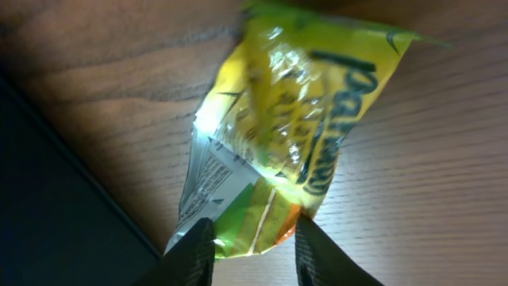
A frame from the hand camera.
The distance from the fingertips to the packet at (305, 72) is 6.1 cm.
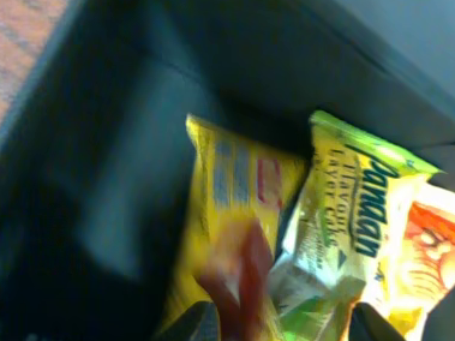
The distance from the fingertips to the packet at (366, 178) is 7.0 cm.
